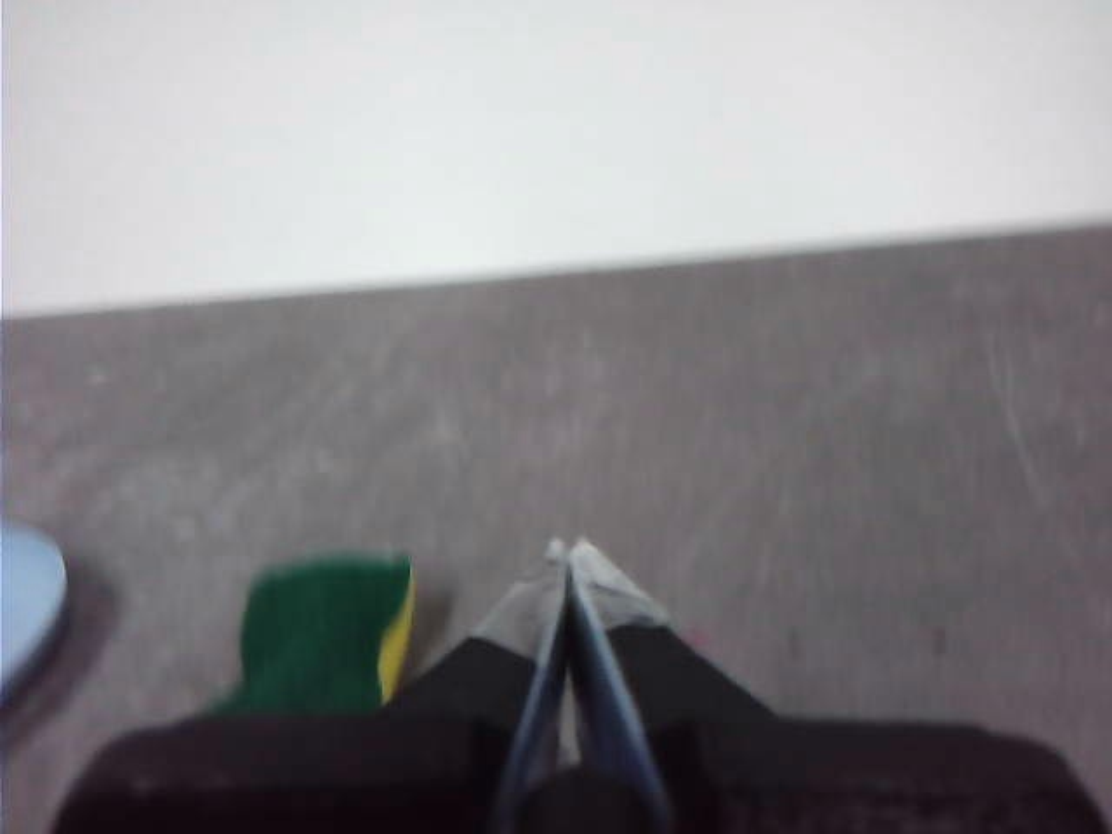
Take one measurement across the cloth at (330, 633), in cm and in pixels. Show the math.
Real size ≈ 6.6 cm
Edge pixels: (240, 633), (412, 633)
Apparent size = 412 − 240 = 172 px
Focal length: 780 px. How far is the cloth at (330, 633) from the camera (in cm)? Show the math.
Depth = focal length × real size ÷ apparent size = 780 × 6.6 ÷ 172 = 29.9 cm
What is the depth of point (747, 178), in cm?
71.9
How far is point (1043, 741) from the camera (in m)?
0.251
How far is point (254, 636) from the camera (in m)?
0.299
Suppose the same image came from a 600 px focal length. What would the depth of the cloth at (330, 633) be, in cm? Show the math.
Depth = focal length × real size ÷ apparent size = 600 × 6.6 ÷ 172 = 23.0 cm
